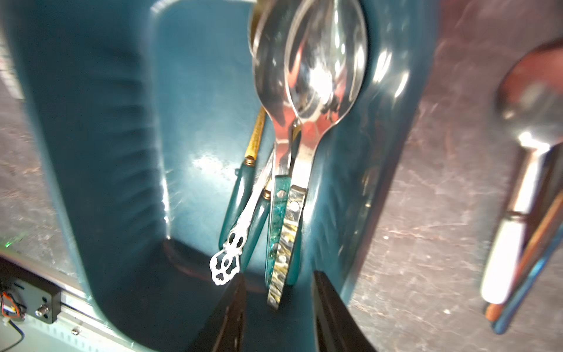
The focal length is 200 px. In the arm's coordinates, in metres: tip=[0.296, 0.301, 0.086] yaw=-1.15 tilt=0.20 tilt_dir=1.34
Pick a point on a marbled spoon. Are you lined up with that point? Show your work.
Marbled spoon: pixel (288, 237)
Going straight down, the gripper lands at: (290, 223)
Offset right in the picture ≈ -0.002 m
Offset up in the picture ≈ -0.011 m
Picture right, in the arm's axes = (cos(yaw), sin(yaw)) = (cos(-1.15), sin(-1.15)) = (0.408, -0.913)
Picture up, in the arm's axes = (-sin(yaw), cos(yaw)) = (0.913, 0.408)
Move = offset right × picture right + offset up × picture up = -0.002 × (0.408, -0.913) + (-0.011) × (0.913, 0.408) = (-0.011, -0.003) m
Target = tip + move = (0.296, 0.301) + (-0.011, -0.003) = (0.285, 0.298) m
Distance to move = √((-0.011)² + (-0.003)²) = 0.011 m
Lined up (within 0.02 m)? 0.011 < 0.02, so yes
